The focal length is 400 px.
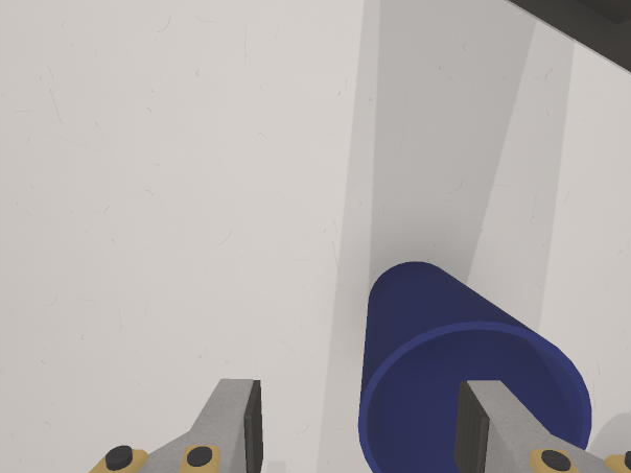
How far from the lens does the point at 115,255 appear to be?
0.847 ft

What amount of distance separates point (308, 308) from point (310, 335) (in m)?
0.02

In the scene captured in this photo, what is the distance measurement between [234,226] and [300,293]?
2.36 inches

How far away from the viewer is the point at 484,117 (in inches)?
9.00

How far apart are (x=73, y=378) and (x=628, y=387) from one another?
370mm

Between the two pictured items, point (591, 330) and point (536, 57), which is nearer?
point (536, 57)

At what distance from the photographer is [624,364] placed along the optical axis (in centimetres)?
25.8

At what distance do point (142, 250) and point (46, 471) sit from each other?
19.5 centimetres

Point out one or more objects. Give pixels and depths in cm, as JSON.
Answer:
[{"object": "cup", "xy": [437, 367], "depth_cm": 23.5}]

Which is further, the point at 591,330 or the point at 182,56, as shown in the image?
the point at 591,330

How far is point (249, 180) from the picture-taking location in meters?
0.24

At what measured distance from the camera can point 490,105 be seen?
0.23 metres

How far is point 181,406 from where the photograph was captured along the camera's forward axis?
0.28 m

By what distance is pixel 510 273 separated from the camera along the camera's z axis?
0.815 feet

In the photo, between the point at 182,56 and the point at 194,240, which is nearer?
the point at 182,56

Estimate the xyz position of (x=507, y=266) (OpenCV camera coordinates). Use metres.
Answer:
(0.117, 0.018, 0.248)

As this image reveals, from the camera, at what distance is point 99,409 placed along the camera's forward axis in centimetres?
28.5

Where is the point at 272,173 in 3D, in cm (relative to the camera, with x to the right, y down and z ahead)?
(-2.6, -3.8, 24.2)
